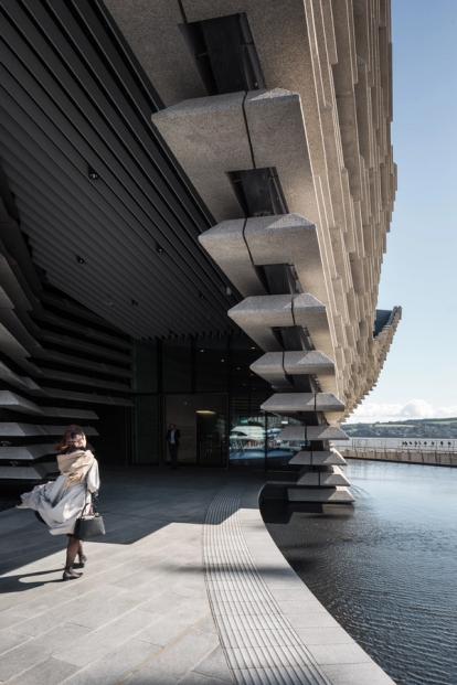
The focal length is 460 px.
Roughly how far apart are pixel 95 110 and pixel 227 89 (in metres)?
3.66

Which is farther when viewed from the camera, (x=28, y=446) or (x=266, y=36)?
(x=28, y=446)

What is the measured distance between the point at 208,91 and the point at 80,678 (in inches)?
177

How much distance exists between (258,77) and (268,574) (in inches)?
195

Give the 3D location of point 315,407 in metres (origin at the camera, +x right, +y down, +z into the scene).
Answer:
(1.81, 1.36, 9.64)

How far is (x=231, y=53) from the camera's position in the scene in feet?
12.5

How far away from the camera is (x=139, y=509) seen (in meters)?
9.26

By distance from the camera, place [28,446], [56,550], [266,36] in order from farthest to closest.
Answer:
[28,446]
[56,550]
[266,36]

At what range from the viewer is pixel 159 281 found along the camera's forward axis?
13.6m

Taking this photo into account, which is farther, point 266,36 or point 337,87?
point 337,87

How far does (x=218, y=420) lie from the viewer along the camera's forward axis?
18734 mm

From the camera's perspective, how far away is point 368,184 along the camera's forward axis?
8.89 meters

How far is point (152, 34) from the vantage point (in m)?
3.54

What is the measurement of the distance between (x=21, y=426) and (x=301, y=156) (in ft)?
31.4

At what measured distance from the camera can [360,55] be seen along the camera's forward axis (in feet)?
19.0

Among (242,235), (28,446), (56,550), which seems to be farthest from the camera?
(28,446)

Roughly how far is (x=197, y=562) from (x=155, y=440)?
1473 cm

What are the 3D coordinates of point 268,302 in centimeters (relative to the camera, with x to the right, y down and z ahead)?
(57, -56, 656)

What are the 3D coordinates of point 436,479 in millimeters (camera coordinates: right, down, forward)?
(7538, 4959, 16766)

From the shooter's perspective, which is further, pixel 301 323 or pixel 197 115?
pixel 301 323

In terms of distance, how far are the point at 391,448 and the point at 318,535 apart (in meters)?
23.1

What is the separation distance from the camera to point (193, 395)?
19.3 meters

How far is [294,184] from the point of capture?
4664 mm
